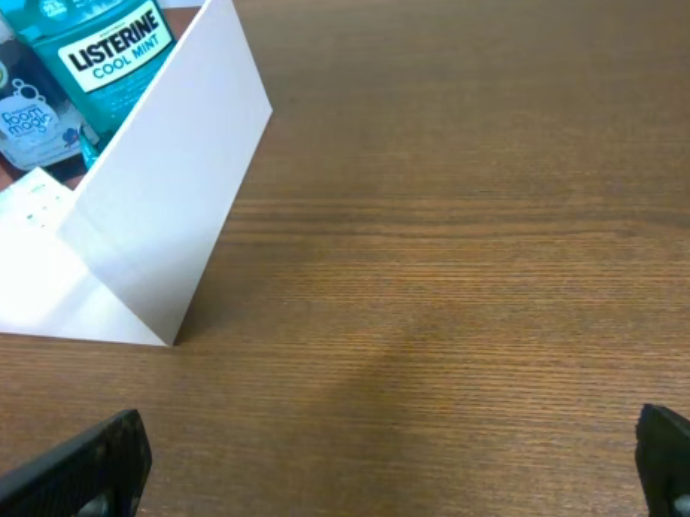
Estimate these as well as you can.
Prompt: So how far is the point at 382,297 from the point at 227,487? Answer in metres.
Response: Roughly 0.109 m

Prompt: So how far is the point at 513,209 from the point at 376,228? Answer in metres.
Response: Roughly 0.077 m

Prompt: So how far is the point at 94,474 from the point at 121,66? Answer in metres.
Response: Roughly 0.248 m

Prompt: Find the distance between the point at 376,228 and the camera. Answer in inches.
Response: Roughly 10.7 in

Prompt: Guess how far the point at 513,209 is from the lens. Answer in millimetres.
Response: Roughly 261 mm

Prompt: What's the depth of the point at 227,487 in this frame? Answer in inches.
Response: Roughly 8.0 in

